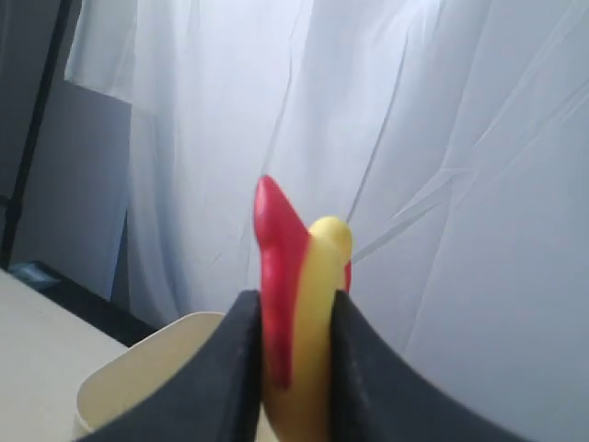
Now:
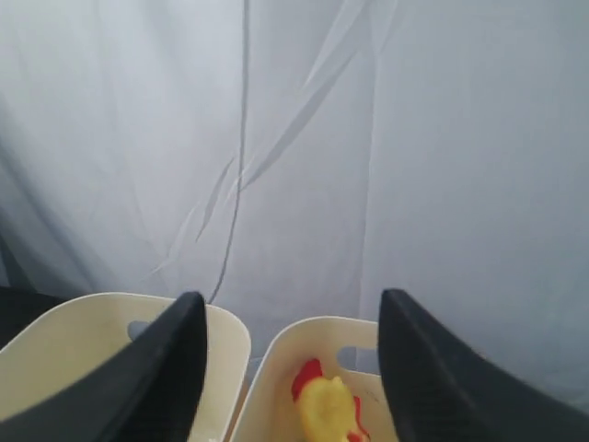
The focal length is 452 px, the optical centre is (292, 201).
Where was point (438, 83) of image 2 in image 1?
[490, 244]
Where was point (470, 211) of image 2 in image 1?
[497, 343]
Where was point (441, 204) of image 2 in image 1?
[475, 332]
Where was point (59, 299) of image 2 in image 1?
[150, 325]
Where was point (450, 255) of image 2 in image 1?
[475, 375]
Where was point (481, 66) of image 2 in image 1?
[522, 242]
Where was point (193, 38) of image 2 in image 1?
[329, 169]
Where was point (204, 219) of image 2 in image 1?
hidden
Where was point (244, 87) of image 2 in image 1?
[353, 209]
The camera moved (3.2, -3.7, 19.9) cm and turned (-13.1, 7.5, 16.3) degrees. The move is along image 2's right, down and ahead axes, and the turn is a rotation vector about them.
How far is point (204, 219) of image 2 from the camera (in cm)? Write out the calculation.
Match in image 1: hidden, so can't triangulate
Estimated depth ~ 57.1 cm
